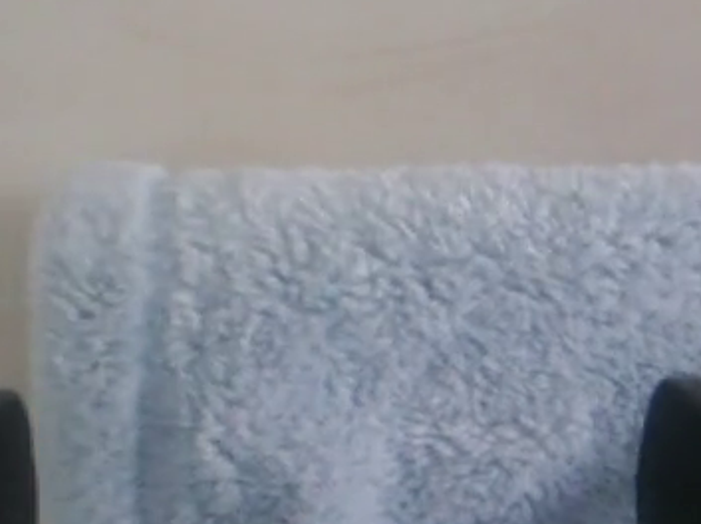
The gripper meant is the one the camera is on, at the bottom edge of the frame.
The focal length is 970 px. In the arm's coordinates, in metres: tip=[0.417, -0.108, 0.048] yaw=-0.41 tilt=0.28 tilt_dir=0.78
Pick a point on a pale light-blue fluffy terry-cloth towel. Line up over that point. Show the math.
Pale light-blue fluffy terry-cloth towel: pixel (338, 401)
Spot straight below the gripper: (323, 411)
Gap right in the image ~ 0.003 m
Gap up in the image ~ 0.001 m
Image right, in the arm's axes = (cos(yaw), sin(yaw)) = (cos(-0.41), sin(-0.41)) = (0.917, -0.399)
Image up, in the arm's axes = (-sin(yaw), cos(yaw)) = (0.399, 0.917)
Move = gap right * image right + gap up * image up = 0.003 * (0.917, -0.399) + 0.001 * (0.399, 0.917) = (0.003, 0.000) m
Target = tip + move = (0.417, -0.108) + (0.003, 0.000) = (0.420, -0.108) m
Distance to move = sqrt(0.003**2 + 0.000**2) = 0.003 m
Already lined up (within 0.02 m)? 0.003 < 0.02, so yes
